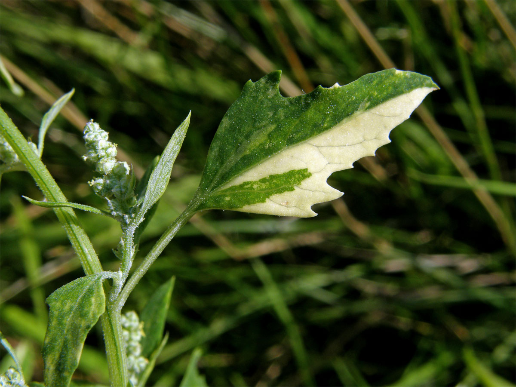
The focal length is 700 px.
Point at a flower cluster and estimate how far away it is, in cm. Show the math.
Position in the image: (111, 173)
Opposite edges: (89, 121), (128, 222)
Apparent span = √((128 - 89)² + (222 - 121)²) = 108 px
True span ≈ 2.0 cm
Distance = focal length × true span / apparent span = 700 × 2.0 / 108 = 13.0 cm
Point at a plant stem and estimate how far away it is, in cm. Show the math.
Position in the image: (155, 253)
Opposite edges: (117, 308), (193, 202)
Apparent span = √((193 - 117)² + (308 - 202)²) = 130 px
True span ≈ 2.5 cm
Distance = focal length × true span / apparent span = 700 × 2.5 / 130 = 13.5 cm
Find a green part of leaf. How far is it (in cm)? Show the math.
Position in the image: (305, 136)
Opposite edges: (194, 198), (433, 83)
Apparent span = √((433 - 194)² + (198 - 83)²) = 265 px
True span ≈ 5.1 cm
Distance = focal length × true span / apparent span = 700 × 5.1 / 265 = 13.5 cm
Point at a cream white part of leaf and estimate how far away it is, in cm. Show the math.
Position in the image: (328, 155)
Opposite edges: (242, 211), (432, 88)
Apparent span = √((432 - 242)² + (211 - 88)²) = 226 px
True span ≈ 4.3 cm
Distance = focal length × true span / apparent span = 700 × 4.3 / 226 = 13.3 cm
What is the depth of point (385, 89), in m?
0.129
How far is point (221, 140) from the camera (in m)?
0.138
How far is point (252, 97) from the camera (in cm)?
13.4
